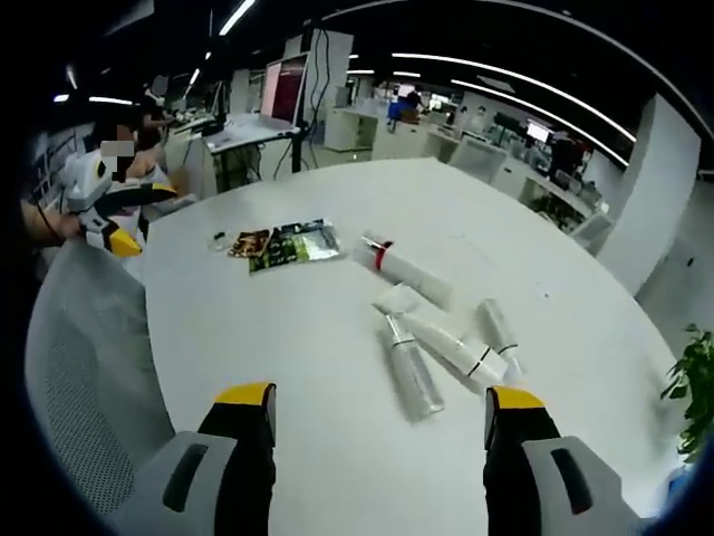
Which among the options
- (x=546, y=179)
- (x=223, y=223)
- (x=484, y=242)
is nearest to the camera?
(x=223, y=223)

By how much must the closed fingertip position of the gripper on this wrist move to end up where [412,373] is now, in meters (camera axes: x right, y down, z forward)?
(0.030, 0.040, 0.092)

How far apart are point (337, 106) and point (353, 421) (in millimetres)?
4391

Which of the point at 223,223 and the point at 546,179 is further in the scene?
the point at 546,179

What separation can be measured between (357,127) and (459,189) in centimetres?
347.8

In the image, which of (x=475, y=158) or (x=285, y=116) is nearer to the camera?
(x=285, y=116)

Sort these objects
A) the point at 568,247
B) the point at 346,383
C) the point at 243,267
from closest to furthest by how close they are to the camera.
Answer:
the point at 346,383 < the point at 243,267 < the point at 568,247

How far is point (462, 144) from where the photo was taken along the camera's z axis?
1.411 m

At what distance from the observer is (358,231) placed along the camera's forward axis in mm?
440

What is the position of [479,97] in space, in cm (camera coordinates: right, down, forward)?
(246.0, -411.8, 374.8)

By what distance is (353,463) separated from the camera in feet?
0.554

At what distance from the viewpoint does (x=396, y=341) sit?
24.5cm

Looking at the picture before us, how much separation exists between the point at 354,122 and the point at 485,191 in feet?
11.114

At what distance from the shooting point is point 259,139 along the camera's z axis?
504 millimetres

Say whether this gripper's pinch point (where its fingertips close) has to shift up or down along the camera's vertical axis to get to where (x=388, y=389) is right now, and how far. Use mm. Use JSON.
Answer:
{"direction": "down", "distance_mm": 63}

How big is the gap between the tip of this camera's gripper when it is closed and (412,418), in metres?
0.126

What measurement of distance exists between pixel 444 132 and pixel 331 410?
293.0 centimetres

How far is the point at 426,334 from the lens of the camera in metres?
0.275

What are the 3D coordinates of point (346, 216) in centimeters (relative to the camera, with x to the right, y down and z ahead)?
(-5.1, -13.1, 47.9)

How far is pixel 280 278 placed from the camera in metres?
0.323

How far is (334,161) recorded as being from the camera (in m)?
3.128

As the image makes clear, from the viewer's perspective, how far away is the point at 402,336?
0.250m

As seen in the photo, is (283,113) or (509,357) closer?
(509,357)

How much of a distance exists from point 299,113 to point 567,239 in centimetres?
104.7

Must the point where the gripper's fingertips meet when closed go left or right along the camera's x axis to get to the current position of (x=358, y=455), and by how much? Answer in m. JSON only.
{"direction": "left", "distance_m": 0.023}

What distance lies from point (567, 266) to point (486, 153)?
53.39 inches

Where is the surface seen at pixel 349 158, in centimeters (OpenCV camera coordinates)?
(-33.2, -187.9, 331.9)
